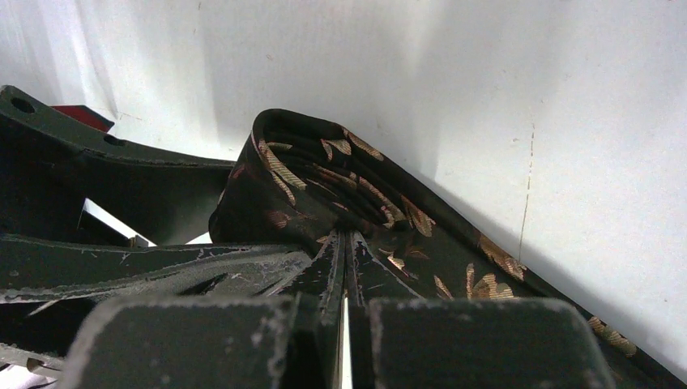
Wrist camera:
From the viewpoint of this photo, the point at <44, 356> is 10.4 centimetres away.
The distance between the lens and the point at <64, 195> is 14.6 centimetres.
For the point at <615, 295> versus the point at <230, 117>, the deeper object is the point at <230, 117>.
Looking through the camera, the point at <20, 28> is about 30.8 centimetres away.
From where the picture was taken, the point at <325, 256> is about 10.9 centimetres away.
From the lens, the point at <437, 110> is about 15.0 centimetres away.
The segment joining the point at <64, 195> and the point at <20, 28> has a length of 27.8 centimetres.
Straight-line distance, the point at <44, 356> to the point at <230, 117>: 14.7 centimetres.
